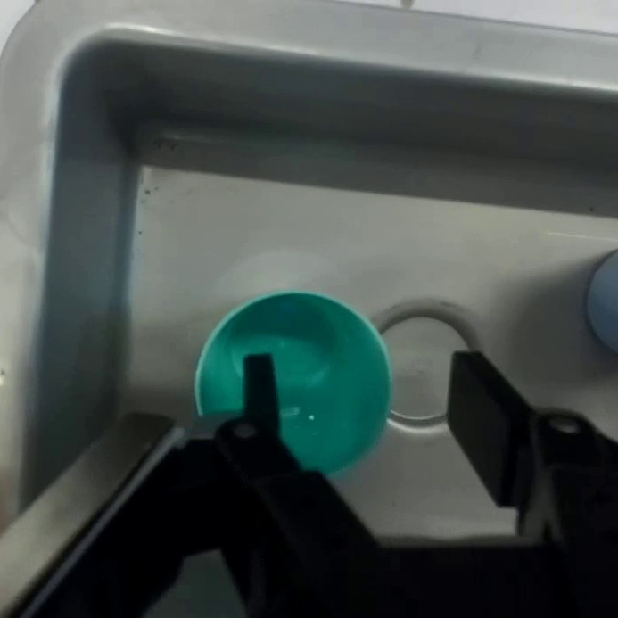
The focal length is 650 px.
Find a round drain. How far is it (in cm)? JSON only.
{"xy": [423, 326], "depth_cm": 21.1}
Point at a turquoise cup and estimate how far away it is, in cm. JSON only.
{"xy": [327, 442], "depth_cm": 19.4}
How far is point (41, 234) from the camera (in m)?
0.157
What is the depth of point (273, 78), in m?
0.162
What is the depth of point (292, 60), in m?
0.152
